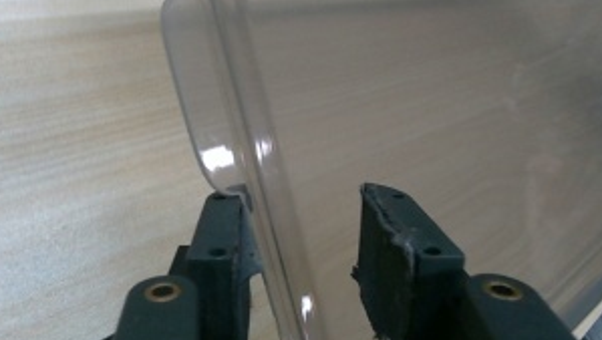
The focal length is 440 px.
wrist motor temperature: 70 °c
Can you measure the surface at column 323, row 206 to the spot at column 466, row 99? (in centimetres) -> 12.8
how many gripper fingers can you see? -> two fingers
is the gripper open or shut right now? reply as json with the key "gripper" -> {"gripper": "open"}
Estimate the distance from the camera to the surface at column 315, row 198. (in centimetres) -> 16.7
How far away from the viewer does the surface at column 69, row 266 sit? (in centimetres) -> 11.2
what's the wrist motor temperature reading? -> the wrist motor is at 70 °c.
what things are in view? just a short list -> dark gripper fingers, a clear plastic item with a rim, a light wood-grain surface
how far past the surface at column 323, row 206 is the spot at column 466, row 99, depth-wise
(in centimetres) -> 8.3
